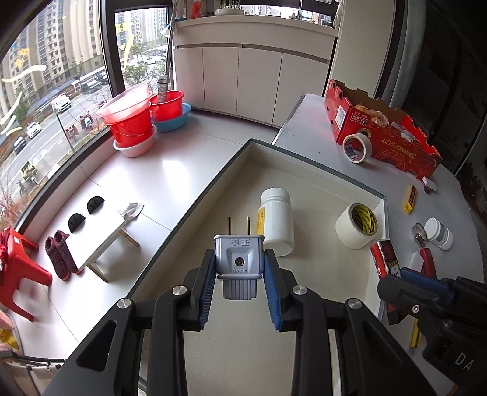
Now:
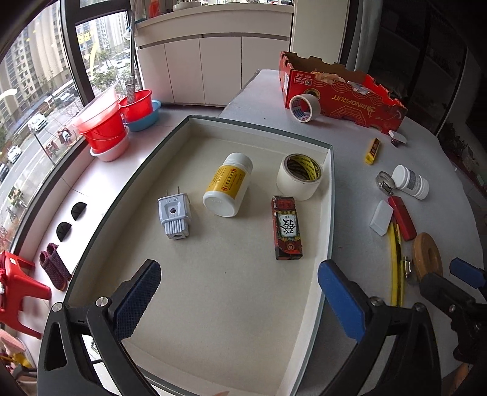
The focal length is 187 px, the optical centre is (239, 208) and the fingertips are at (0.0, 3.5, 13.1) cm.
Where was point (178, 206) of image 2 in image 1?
[249, 256]
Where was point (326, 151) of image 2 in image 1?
[379, 201]
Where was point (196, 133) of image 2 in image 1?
[254, 158]
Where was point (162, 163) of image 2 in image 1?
[221, 190]
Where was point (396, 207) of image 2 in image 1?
[426, 259]
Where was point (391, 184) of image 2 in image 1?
[424, 236]
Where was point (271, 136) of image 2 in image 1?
[331, 178]
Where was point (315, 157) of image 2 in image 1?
[371, 208]
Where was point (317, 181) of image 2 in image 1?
[374, 234]
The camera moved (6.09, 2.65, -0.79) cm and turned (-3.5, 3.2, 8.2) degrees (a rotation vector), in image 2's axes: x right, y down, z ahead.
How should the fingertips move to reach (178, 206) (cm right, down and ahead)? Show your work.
In image 1: (249, 256)
Lens distortion: small
With the camera's turn undone = (249, 256) rotated by (3.5, -3.2, -8.2) degrees = (244, 243)
Parallax in x = 244 - 178 = 66 px
Pixels from centre = 244 - 239 = 5 px
Depth = (focal length × move right - pixels from centre × move ahead) / parallax = (187 × 6.09 - 5 × (-0.79)) / 66 = (1138.83 - (-3.95)) / 66 = 1142.78 / 66 = 17.3 cm
Right of the camera ≈ -5.8 cm
Down from the camera ≈ -0.2 cm
From the fingertips = (right, down, depth) - fingertips = (-5.8, -0.2, 17.3) - (0.0, 3.5, 13.1) = (-5.8, -3.7, 4.2) cm
Between the fingers? no
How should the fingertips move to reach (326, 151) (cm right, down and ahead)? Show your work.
In image 1: (379, 201)
Lens distortion: too large to triangulate
Depth ≈ 22.0 cm
Right of the camera ≈ 11.6 cm
Down from the camera ≈ -7.4 cm
From the fingertips = (right, down, depth) - fingertips = (11.6, -7.4, 22.0) - (0.0, 3.5, 13.1) = (11.6, -10.9, 8.9) cm
Between the fingers? no
